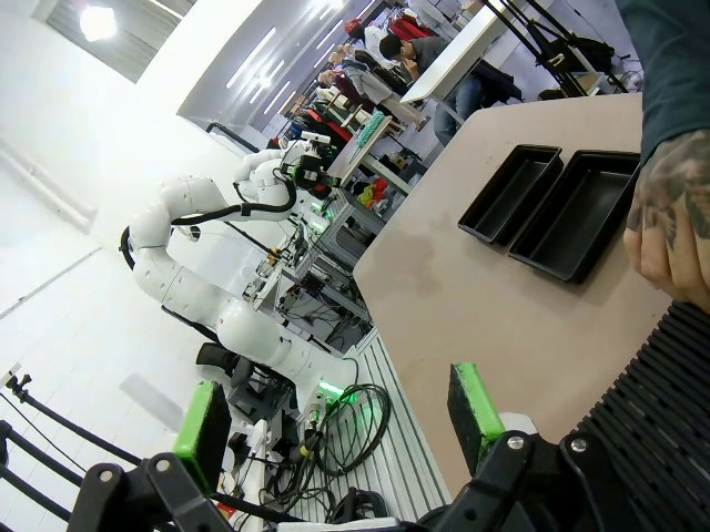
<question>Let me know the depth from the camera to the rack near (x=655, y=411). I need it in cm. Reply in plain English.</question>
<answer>The depth of the rack near (x=655, y=411) is 23.4 cm.</answer>
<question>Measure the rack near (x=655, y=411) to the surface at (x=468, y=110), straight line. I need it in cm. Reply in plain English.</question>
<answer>The real-world distance between the rack near (x=655, y=411) and the surface at (x=468, y=110) is approximately 267.4 cm.</answer>
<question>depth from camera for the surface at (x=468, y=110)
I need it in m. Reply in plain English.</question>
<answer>The surface at (x=468, y=110) sits 2.540 m from the camera.</answer>
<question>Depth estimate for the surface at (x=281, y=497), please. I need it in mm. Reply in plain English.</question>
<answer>The estimated depth of the surface at (x=281, y=497) from the camera is 963 mm.</answer>
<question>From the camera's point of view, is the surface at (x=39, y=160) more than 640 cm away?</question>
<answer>No</answer>
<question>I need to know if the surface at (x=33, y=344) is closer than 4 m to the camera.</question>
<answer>Yes</answer>
